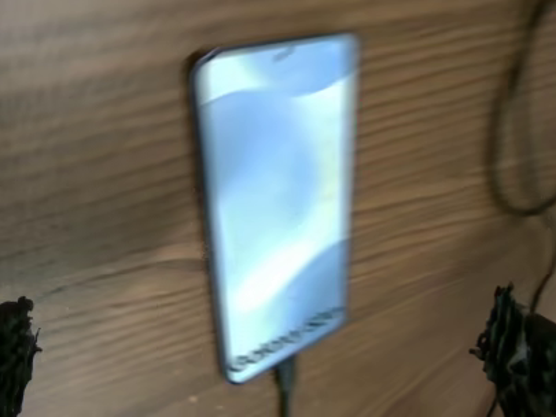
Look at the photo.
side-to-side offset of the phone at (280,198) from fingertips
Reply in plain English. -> For the fingers to line up with the phone at (280,198), the hand should shift 16 mm to the right.
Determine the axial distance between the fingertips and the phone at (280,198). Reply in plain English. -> The gripper's remaining advance to be level with the phone at (280,198) is 96 mm.
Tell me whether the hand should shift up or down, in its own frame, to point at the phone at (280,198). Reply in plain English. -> To aim directly at the phone at (280,198), the end effector must shift, in its own frame, down.
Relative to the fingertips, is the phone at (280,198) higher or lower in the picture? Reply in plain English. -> In the picture, the phone at (280,198) appears higher than the fingertips.
